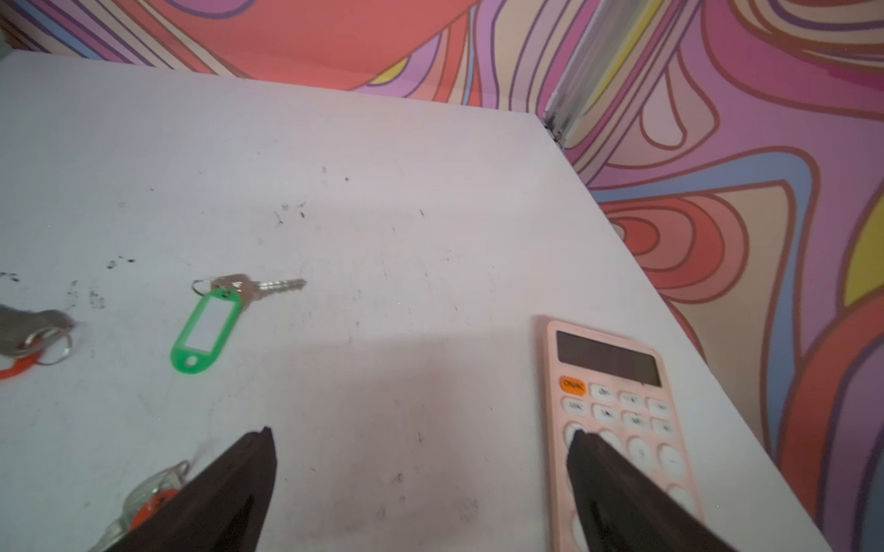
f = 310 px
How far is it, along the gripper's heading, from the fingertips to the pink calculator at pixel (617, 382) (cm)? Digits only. 8.9
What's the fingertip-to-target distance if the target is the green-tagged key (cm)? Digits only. 15.2
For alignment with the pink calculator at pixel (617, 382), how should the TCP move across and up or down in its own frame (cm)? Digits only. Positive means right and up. 12.2, -6.0
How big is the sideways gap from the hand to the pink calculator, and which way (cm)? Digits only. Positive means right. 12.2
